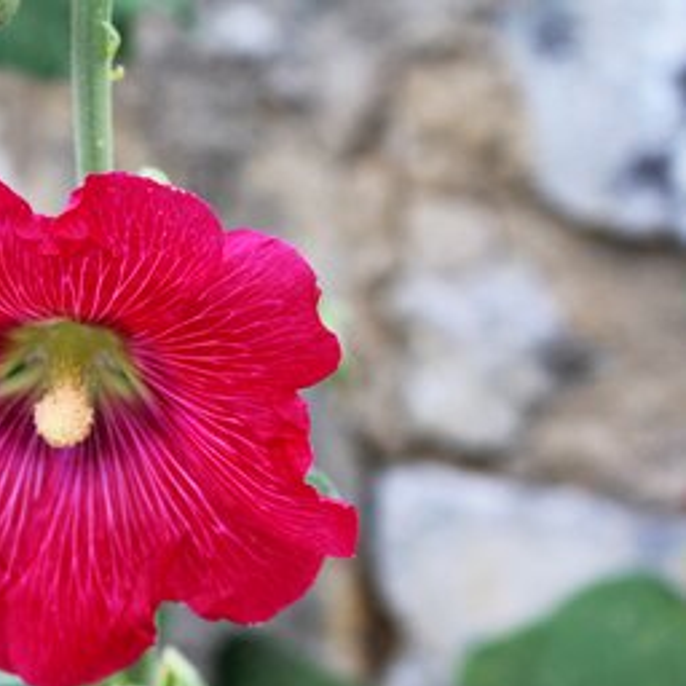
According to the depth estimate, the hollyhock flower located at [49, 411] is 19.8 inches from the camera.
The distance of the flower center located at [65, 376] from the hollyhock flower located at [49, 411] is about 0.3 inches.
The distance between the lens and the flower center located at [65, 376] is 19.9 inches.
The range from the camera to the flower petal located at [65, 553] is 19.1 inches.
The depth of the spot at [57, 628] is 18.8 inches.
